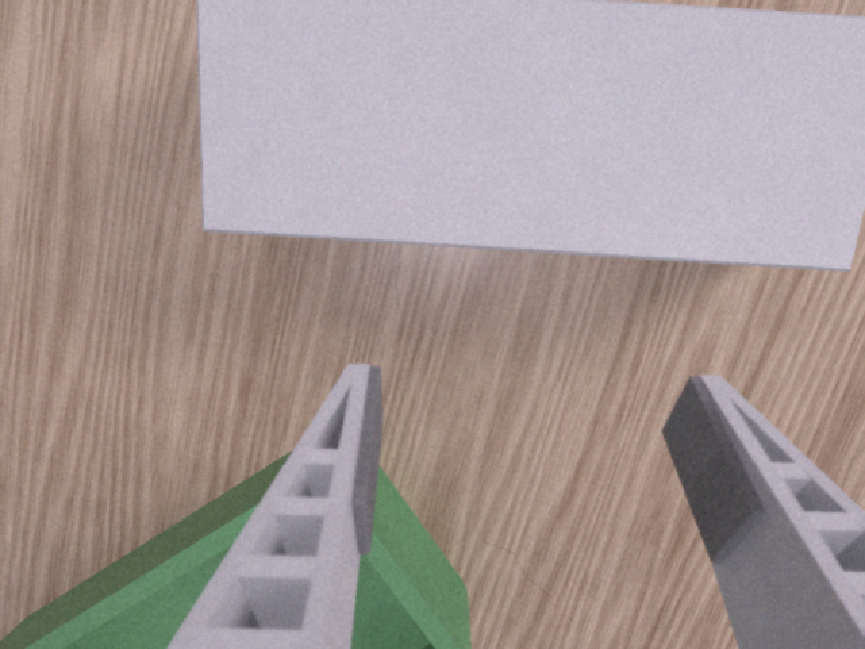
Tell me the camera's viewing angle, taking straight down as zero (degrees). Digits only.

12

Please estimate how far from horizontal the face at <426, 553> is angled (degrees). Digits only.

90

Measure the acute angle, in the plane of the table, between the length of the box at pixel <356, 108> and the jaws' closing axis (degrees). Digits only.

1

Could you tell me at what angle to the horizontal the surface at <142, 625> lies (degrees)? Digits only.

0

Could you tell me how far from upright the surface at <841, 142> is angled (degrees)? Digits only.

90

